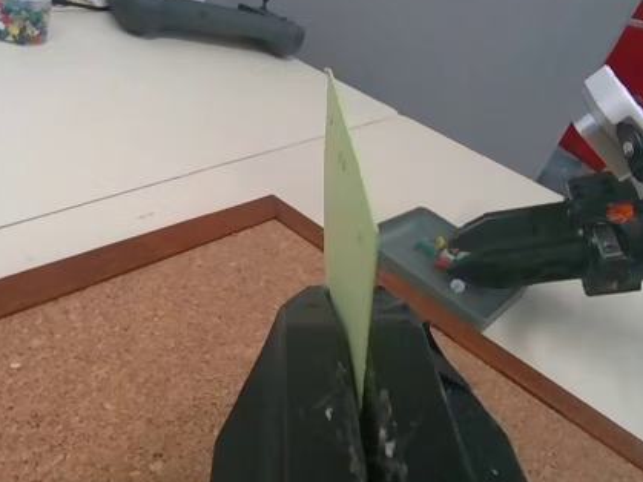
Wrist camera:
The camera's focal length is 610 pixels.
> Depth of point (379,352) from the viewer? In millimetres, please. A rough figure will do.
around 71 millimetres
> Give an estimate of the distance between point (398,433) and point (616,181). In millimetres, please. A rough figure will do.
around 290 millimetres
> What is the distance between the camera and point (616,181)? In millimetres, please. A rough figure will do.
around 310 millimetres
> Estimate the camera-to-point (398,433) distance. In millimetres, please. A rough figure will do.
around 61 millimetres
